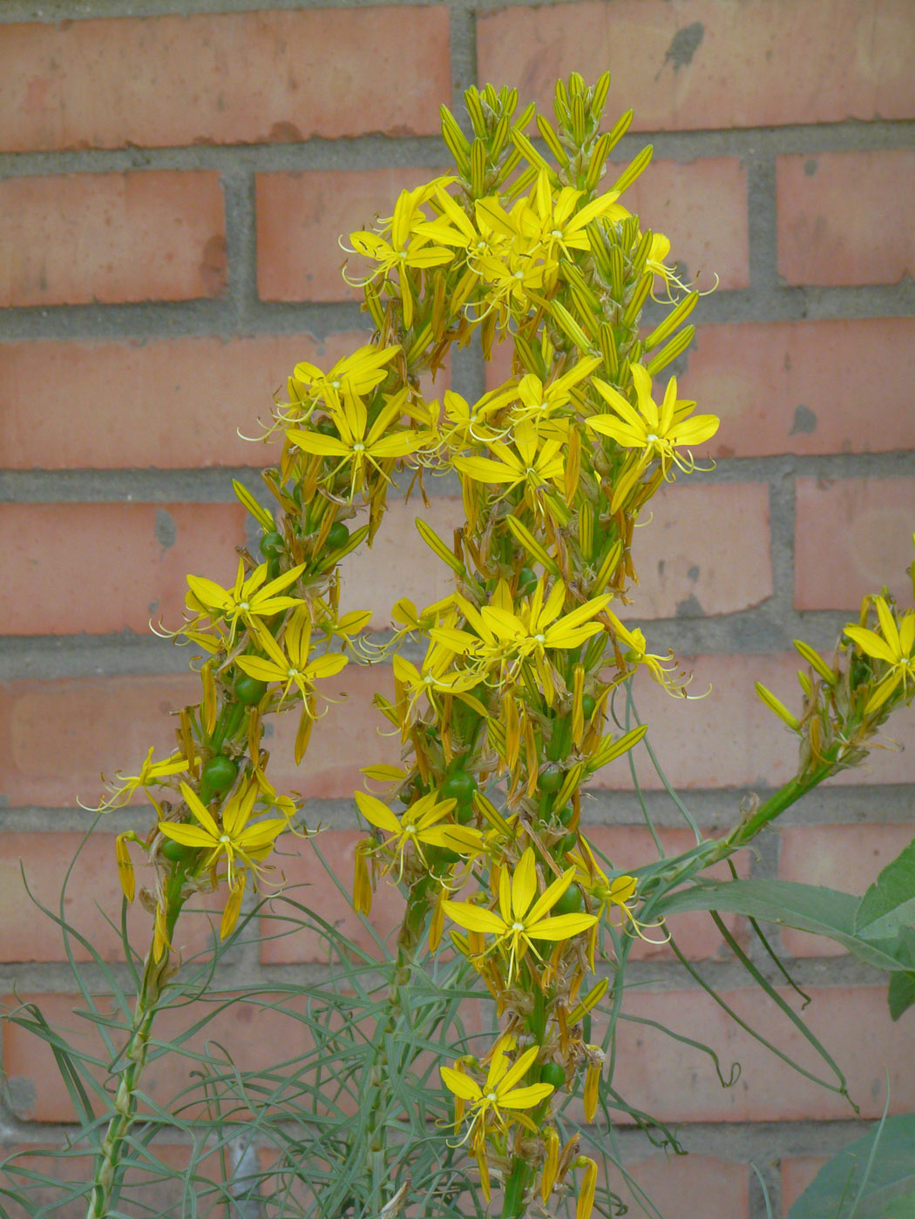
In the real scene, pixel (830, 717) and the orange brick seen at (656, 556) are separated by 32.2 cm, point to point.
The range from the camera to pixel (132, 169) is 73.8 cm.
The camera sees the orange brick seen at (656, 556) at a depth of 75.7 cm.
